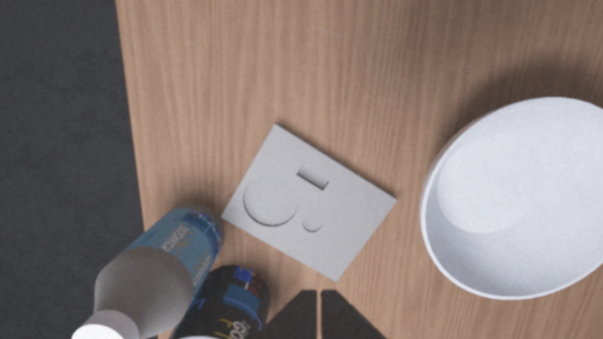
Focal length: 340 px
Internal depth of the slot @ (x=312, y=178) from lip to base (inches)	0.3
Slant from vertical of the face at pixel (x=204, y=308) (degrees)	0
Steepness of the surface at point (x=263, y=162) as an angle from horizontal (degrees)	0
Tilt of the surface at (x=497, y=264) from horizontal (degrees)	61
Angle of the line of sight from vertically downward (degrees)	14
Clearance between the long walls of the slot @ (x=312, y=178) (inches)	0.4
